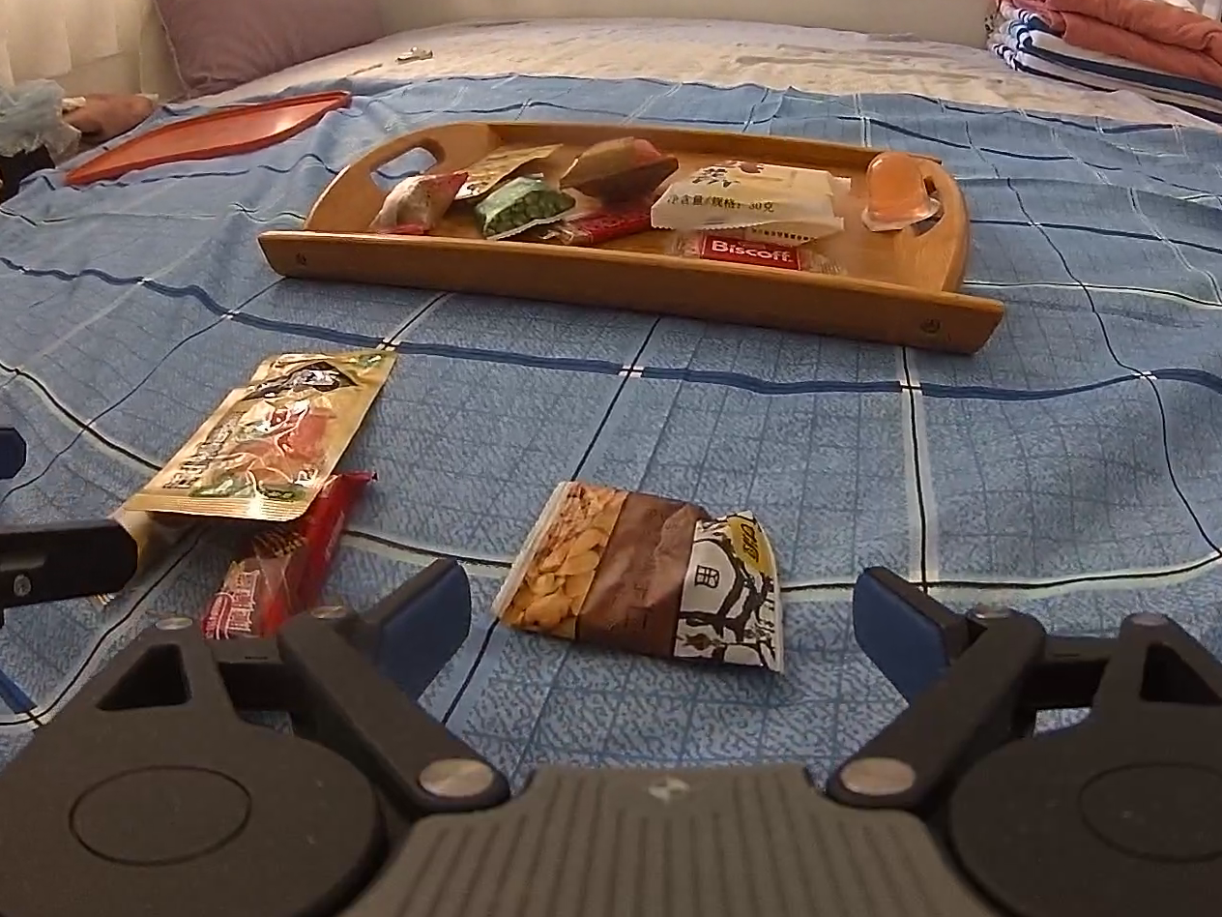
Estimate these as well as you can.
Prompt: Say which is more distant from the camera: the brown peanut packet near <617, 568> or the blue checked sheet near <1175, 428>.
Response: the blue checked sheet

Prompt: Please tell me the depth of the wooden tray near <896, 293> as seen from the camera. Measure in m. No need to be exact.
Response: 0.29 m

